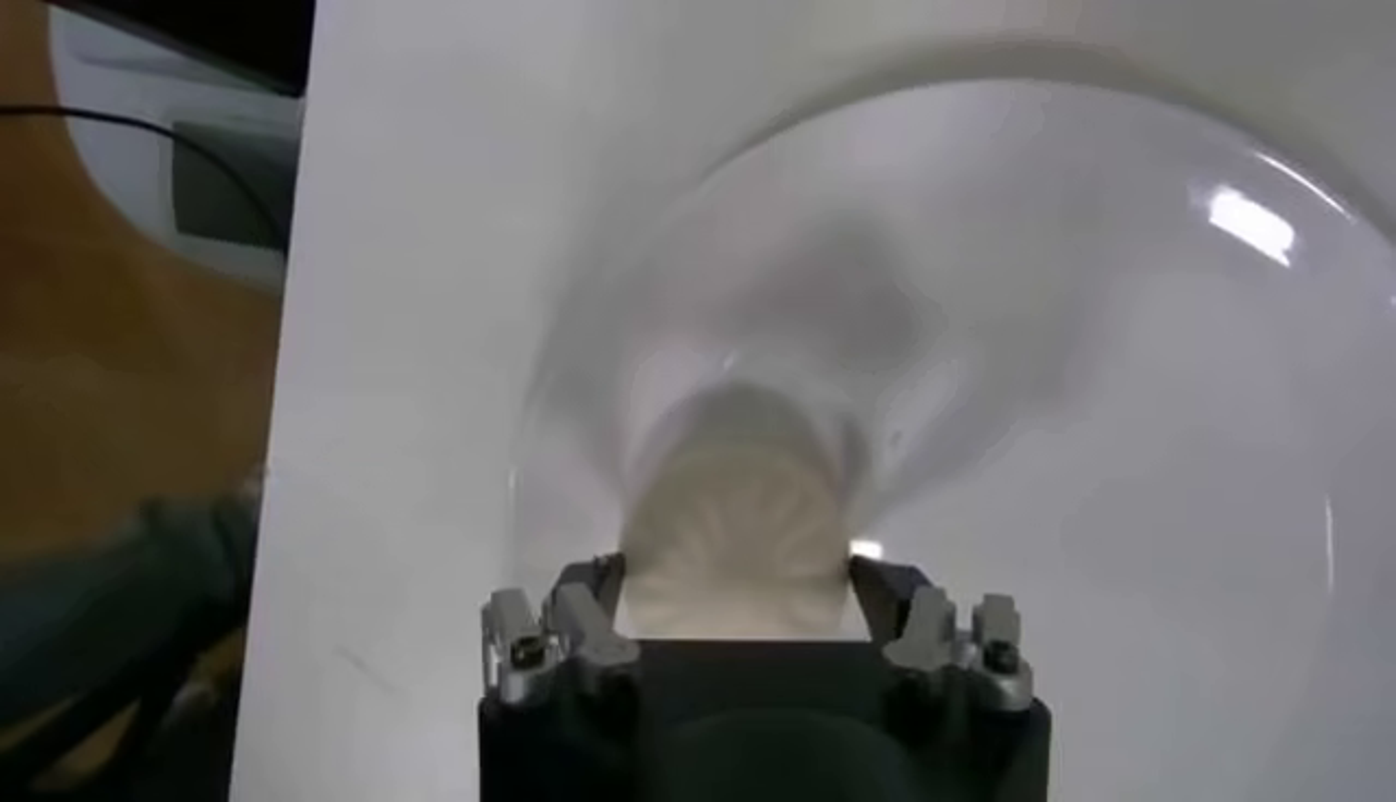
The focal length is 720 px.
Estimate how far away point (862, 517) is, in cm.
25.0
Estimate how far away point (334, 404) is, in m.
0.265
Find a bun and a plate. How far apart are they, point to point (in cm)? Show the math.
Bun: at (742, 524), depth ≈ 23.5 cm
Plate: at (1089, 327), depth ≈ 23.7 cm
Offset in the image plane ≈ 13.3 cm
Depth offset = 23.7 - 23.5 = 0.2 cm
Distance = sqrt(offset in the image plane^2 + depth offset^2) = sqrt(13.3^2 + 0.2^2) = 13.3 cm
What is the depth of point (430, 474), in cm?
26.4
